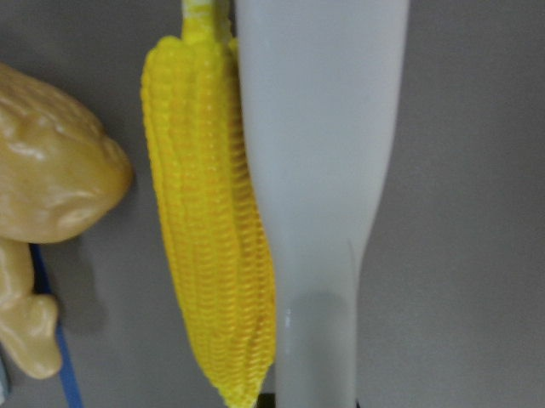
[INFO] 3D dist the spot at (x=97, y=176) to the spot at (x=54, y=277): 84 mm.
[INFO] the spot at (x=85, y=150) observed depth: 175 mm.
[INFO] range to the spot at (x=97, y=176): 178 mm.
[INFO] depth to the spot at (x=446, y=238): 196 mm.
